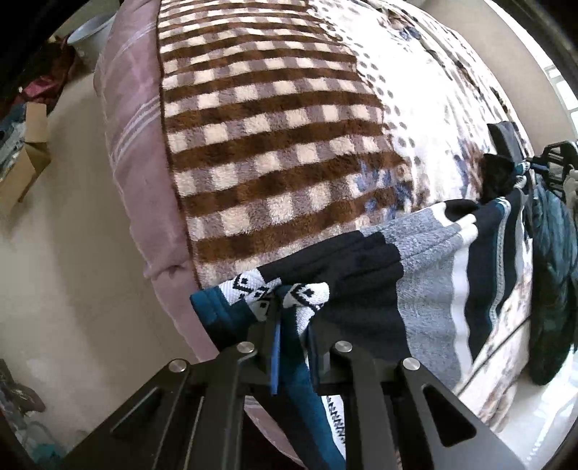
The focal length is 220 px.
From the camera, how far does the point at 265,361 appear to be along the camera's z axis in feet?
0.24

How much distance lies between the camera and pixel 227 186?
0.428 feet

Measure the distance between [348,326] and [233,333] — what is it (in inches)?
2.83

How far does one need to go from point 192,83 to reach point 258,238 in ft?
0.43

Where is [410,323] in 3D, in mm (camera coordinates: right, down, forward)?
(99, 62, 158)

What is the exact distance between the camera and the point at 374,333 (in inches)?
5.63

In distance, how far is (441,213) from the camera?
17.3 centimetres

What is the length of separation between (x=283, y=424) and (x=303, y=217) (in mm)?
143

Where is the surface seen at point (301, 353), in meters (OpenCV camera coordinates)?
(0.005, 0.053, 0.104)

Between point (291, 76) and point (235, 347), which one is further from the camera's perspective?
point (291, 76)

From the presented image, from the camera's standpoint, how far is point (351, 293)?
0.14 m

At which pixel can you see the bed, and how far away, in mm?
(271,145), 135 mm

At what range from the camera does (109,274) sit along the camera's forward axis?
511 millimetres

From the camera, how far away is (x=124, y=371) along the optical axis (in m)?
0.49

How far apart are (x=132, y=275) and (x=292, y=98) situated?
0.65m

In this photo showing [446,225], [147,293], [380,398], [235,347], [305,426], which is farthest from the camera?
[147,293]

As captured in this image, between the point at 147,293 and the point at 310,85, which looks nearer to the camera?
the point at 310,85

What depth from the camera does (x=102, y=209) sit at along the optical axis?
0.52 m

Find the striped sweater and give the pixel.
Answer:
(426, 275)
